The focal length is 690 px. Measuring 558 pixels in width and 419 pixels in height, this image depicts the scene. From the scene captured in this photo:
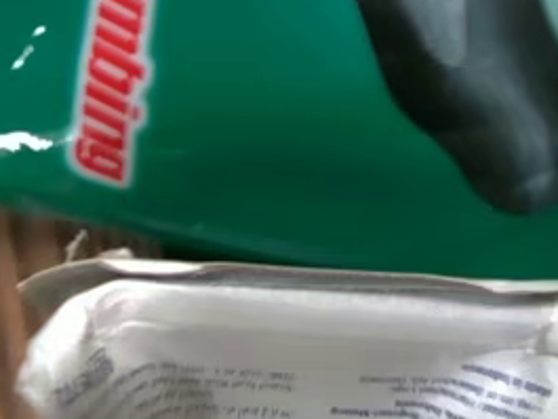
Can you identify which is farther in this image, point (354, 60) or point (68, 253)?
point (68, 253)

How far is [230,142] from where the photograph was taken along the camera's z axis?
77 mm

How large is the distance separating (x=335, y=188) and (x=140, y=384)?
3.0 cm

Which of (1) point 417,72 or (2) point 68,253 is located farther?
(2) point 68,253

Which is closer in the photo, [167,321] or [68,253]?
[167,321]

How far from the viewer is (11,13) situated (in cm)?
7.6

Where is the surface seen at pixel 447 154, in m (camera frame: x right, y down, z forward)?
(0.019, -0.006, 0.077)

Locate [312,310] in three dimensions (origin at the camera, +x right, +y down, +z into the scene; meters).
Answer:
(0.003, 0.010, 0.068)

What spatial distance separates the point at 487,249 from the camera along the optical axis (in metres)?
0.082

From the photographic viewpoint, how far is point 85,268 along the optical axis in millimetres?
86

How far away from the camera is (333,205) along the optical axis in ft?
0.264

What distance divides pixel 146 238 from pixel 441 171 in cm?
3.6

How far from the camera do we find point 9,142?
7.8 cm

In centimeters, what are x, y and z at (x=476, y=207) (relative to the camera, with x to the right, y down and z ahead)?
(2.3, 0.0, 8.0)

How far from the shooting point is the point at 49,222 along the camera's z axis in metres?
0.100

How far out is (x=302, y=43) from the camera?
0.074 m

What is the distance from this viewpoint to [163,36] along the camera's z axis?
75mm
